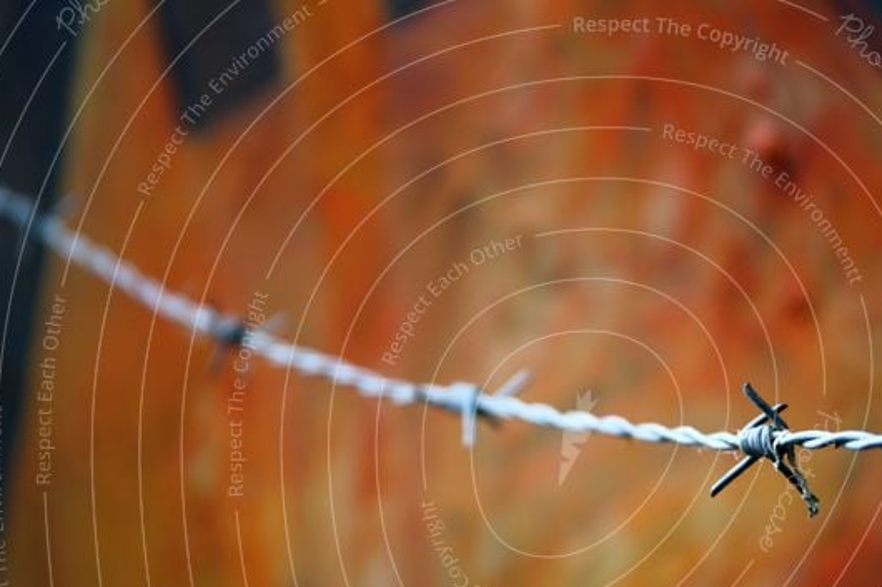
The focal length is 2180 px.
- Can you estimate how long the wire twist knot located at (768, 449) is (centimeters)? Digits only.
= 3.2
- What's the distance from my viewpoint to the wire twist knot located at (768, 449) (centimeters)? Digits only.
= 47.2
